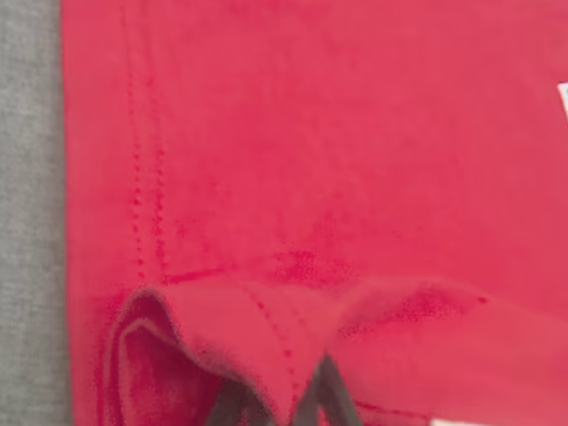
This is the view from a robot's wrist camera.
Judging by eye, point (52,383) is 10 cm from the camera.
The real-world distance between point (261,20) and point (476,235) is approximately 7 cm.
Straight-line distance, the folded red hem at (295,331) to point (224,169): 5 cm.
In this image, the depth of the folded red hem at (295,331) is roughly 9 cm.
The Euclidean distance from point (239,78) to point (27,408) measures 8 cm.
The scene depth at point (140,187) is 12 cm.
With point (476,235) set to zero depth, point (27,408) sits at -5 cm.
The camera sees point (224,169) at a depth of 13 cm.
